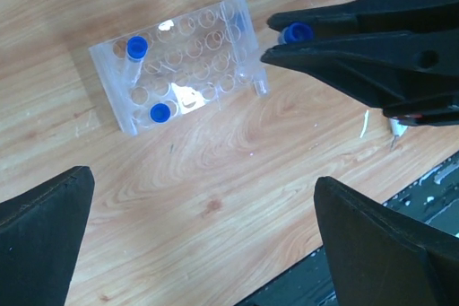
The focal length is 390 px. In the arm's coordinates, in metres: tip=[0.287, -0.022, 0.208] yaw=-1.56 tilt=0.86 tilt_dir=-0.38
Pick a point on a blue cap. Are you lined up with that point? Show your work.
Blue cap: pixel (160, 114)
Spot straight below the gripper: (110, 129)
Offset right in the picture ≈ 0.020 m
Offset up in the picture ≈ 0.018 m
Picture right, in the arm's axes = (cos(yaw), sin(yaw)) = (cos(-1.56), sin(-1.56)) = (0.011, -1.000)
Picture up, in the arm's axes = (-sin(yaw), cos(yaw)) = (1.000, 0.011)
Move = offset right × picture right + offset up × picture up = 0.020 × (0.011, -1.000) + 0.018 × (1.000, 0.011) = (0.018, -0.020) m
New position = tip + move = (0.287, -0.022) + (0.018, -0.020) = (0.305, -0.042) m
Distance to move = √(0.018² + (-0.020)²) = 0.027 m
Lined up (within 0.02 m)? 0.027 ≥ 0.02, so no
